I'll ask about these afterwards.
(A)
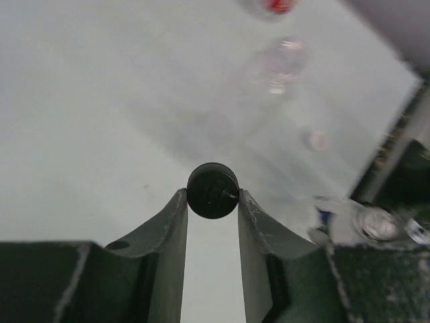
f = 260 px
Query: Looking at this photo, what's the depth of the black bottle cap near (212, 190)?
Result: Depth: 136 millimetres.
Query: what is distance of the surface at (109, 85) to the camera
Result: Close to 369 millimetres.
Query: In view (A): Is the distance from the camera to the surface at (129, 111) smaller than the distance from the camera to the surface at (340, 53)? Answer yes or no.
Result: yes
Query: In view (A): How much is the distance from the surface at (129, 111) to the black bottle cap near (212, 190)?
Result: Estimated: 276 millimetres.
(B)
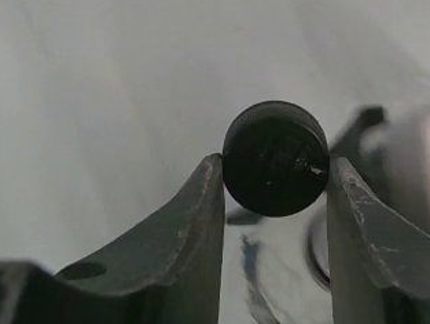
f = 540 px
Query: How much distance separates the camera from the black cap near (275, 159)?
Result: It's about 140 millimetres away.
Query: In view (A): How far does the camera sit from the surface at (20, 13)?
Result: Maybe 359 millimetres.
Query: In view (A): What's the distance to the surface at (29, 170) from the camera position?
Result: I'd say 321 millimetres.
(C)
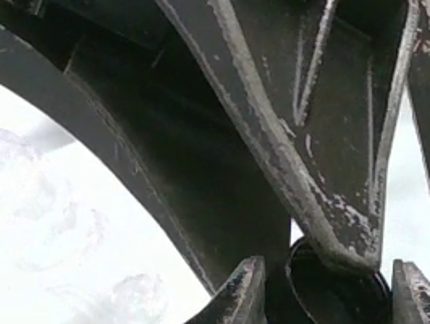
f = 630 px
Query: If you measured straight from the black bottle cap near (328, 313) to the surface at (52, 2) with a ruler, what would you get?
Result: About 122 millimetres, straight-line.
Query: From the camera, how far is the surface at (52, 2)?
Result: 198 millimetres or so.
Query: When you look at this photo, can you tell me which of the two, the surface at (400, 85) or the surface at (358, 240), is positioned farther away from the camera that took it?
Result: It would be the surface at (400, 85).
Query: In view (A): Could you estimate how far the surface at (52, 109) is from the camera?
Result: 343 millimetres.
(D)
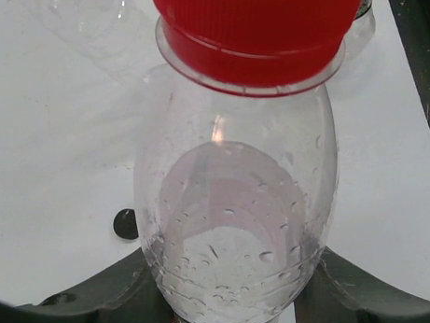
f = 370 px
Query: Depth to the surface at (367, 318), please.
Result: Somewhere near 57 millimetres.
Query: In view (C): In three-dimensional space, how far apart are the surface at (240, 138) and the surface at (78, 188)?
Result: The distance is about 440 millimetres.
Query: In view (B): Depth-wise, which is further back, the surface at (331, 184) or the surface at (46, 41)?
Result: The surface at (46, 41) sits farther back.
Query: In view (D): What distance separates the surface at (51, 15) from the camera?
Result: Looks like 264 millimetres.
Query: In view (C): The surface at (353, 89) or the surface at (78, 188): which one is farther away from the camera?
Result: The surface at (78, 188) lies farther out.
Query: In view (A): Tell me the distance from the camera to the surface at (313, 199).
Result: I'd say 323 millimetres.
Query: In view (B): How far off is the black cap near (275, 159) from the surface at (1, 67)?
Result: They're about 275 millimetres apart.
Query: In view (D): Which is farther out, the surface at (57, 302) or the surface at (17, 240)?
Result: The surface at (17, 240) lies farther out.
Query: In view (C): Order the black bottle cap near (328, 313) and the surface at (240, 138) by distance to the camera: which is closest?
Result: That's the black bottle cap near (328, 313).
